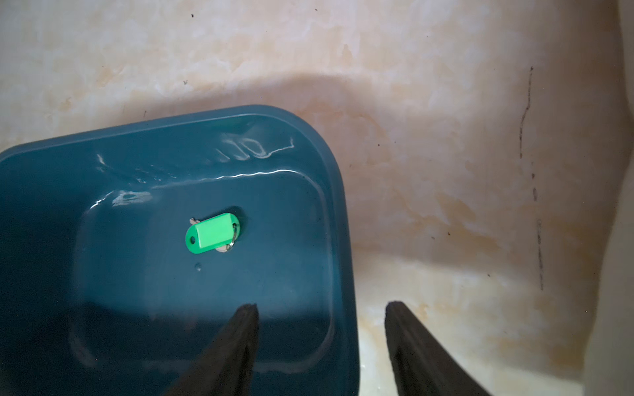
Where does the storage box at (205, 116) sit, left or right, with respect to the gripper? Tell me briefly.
Confirmed: left.
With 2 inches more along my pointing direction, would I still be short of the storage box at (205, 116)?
Yep.
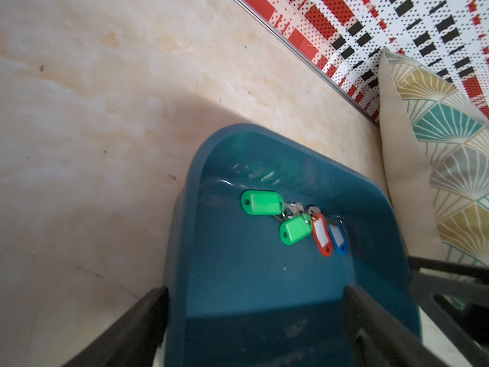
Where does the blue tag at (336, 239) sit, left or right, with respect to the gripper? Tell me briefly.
Confirmed: right.
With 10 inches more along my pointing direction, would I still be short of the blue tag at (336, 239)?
Nope.
